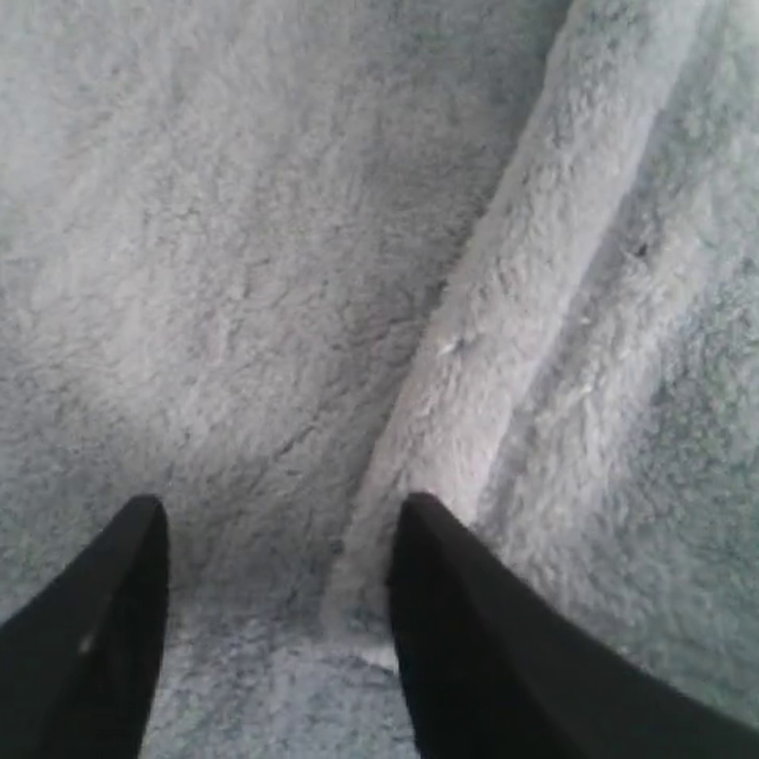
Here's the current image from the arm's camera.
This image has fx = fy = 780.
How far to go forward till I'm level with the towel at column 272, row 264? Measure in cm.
3.0 centimeters

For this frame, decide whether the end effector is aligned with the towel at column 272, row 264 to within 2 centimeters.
Nope

